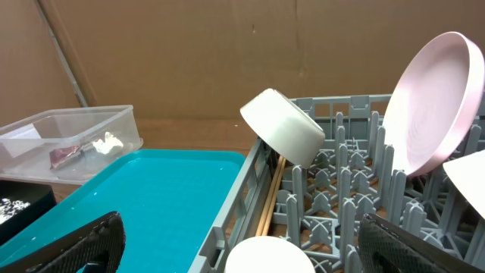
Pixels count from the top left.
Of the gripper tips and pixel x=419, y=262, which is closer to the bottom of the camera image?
Pixel x=419, y=262.
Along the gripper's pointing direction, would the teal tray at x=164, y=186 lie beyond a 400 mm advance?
No.
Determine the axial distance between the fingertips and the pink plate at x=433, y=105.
About 225 mm.
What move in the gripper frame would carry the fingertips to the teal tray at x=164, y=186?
Left 142 mm, down 201 mm, forward 300 mm.
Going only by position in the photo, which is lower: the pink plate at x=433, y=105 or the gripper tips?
The gripper tips.
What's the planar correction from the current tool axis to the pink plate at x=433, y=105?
Right 242 mm, down 22 mm.
